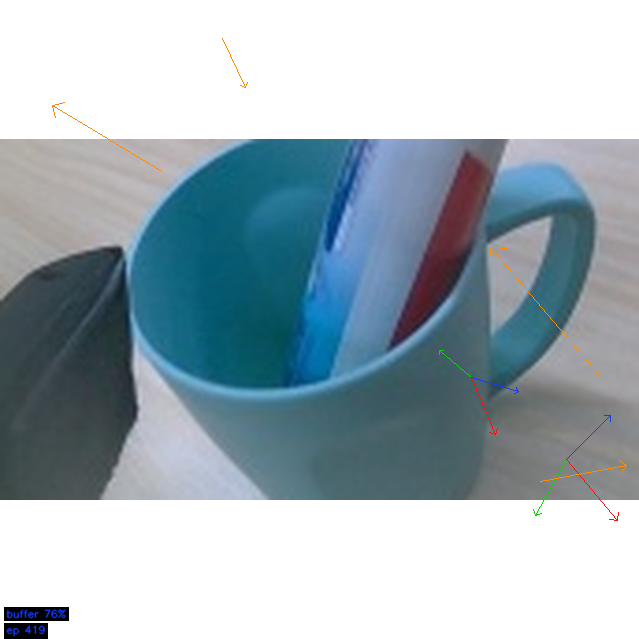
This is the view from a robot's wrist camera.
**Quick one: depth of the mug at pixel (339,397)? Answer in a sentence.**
The image puts the mug at pixel (339,397) at a depth of 166 mm.

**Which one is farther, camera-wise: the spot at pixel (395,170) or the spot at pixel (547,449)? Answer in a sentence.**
Of the spot at pixel (395,170) and the spot at pixel (547,449), the one sitting further away is the spot at pixel (547,449).

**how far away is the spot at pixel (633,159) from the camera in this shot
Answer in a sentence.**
The distance between the lens and the spot at pixel (633,159) is 320 mm.

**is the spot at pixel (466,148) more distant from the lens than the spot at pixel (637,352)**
no

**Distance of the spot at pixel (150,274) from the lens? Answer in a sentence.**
In camera coordinates, the spot at pixel (150,274) has a depth of 205 mm.

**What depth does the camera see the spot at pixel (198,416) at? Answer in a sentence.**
The depth of the spot at pixel (198,416) is 189 mm.

